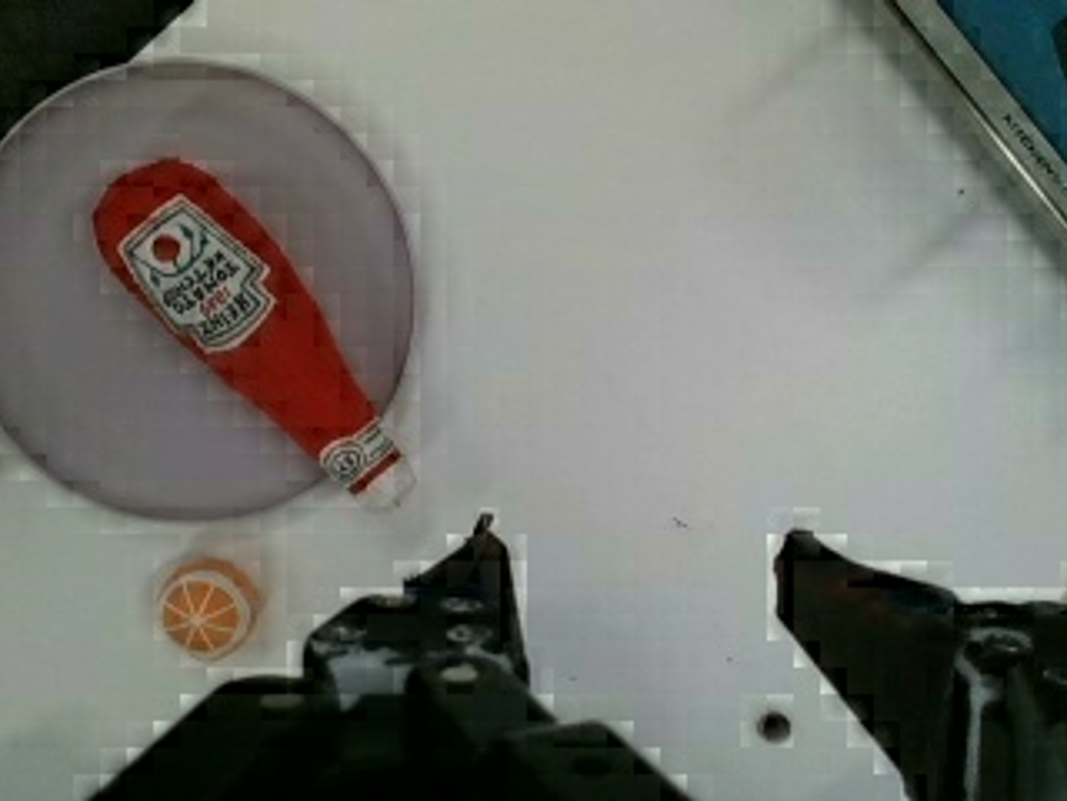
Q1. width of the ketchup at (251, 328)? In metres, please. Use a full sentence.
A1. The estimated width of the ketchup at (251, 328) is 0.058 m.

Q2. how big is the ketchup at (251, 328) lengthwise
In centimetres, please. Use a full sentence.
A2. From one end to the other, the ketchup at (251, 328) is roughly 21.1 cm.

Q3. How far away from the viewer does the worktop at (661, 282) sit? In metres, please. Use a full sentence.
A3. The z-distance from the camera to the worktop at (661, 282) is 0.554 m.

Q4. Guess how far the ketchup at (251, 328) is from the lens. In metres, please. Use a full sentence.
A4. Measured from the camera, the ketchup at (251, 328) is 0.508 m away.

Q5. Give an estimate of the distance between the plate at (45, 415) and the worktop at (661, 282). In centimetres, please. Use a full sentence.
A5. The real-world distance between the plate at (45, 415) and the worktop at (661, 282) is approximately 33.7 cm.

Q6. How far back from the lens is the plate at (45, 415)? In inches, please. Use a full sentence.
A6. The plate at (45, 415) sits 21.7 in from the camera.

